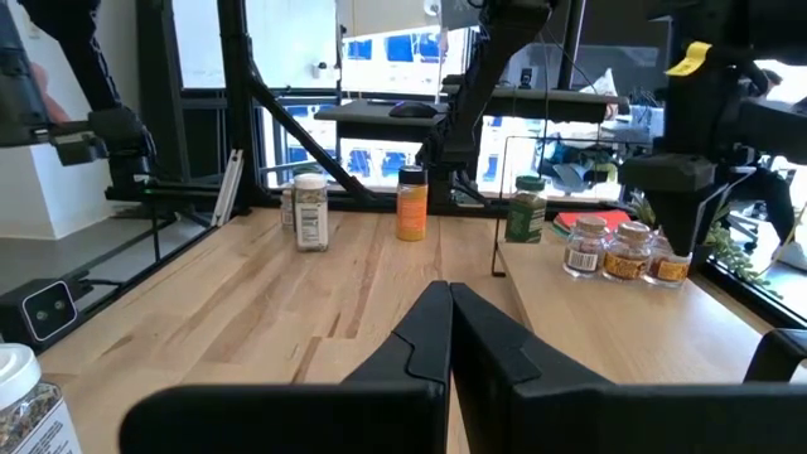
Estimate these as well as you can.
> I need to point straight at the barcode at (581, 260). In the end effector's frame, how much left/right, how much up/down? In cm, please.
16.9cm right, 12.8cm down
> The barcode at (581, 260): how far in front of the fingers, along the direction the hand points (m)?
0.299m
